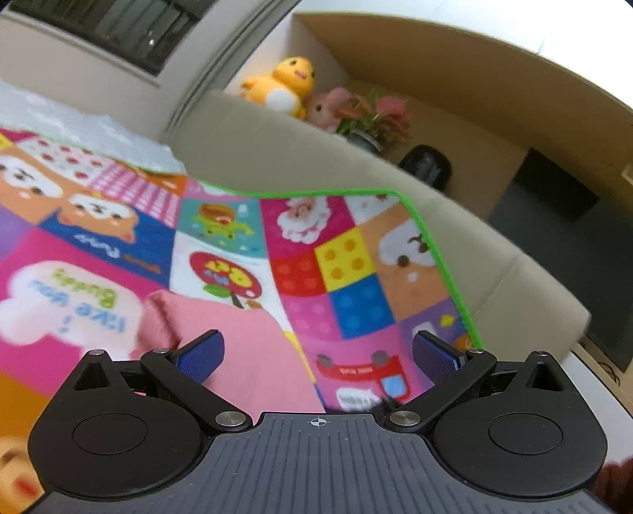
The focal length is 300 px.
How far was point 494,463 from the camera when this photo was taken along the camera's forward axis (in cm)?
4.1

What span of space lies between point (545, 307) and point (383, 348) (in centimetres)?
28.0

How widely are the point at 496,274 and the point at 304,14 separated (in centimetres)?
133.3

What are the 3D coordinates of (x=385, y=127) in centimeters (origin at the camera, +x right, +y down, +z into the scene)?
(19.4, -38.8, 77.3)

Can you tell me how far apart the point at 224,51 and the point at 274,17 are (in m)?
0.397

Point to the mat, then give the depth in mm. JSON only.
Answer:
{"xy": [348, 253], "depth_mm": 545}

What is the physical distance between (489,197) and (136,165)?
1106 mm

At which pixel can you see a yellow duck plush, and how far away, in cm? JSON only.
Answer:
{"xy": [284, 84], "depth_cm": 110.3}

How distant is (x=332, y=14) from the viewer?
89.7 cm

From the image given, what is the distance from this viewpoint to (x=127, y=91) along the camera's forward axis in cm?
135.8

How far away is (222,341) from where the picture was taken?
0.129 metres

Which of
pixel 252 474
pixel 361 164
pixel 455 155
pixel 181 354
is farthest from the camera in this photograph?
pixel 455 155

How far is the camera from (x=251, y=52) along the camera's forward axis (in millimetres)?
1072

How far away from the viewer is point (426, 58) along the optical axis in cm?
83.9

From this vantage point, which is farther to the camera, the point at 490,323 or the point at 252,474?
the point at 490,323

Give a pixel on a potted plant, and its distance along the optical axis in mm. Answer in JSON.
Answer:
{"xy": [371, 122], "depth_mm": 780}

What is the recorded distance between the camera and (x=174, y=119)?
1608 mm

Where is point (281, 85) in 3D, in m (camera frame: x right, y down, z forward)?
(-0.156, -0.754, 1.097)

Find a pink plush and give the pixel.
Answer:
(328, 107)

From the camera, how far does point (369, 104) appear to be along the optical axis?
2.613 ft

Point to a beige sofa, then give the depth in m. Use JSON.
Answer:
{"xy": [301, 158], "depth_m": 0.676}

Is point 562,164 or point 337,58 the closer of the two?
point 562,164
